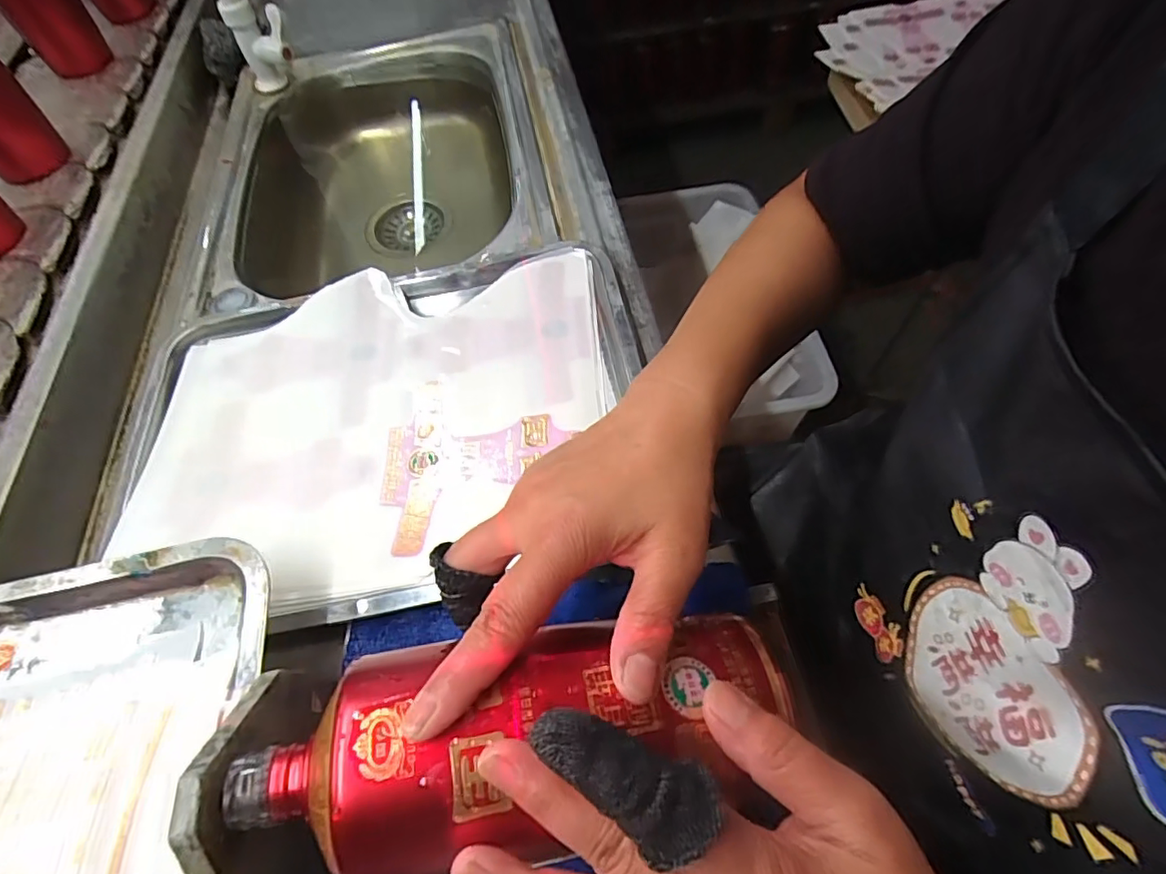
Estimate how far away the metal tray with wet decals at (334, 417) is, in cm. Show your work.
Edge pixels: (116, 521), (618, 393)
Real span: about 37.8 cm
Span in the image = sqrt((618 - 116)^2 + (521 - 393)^2) = 518 px
Focal length: about 560 px
Distance = focal length * real span / span in the image = 560 * 37.8 / 518 = 40.9 cm
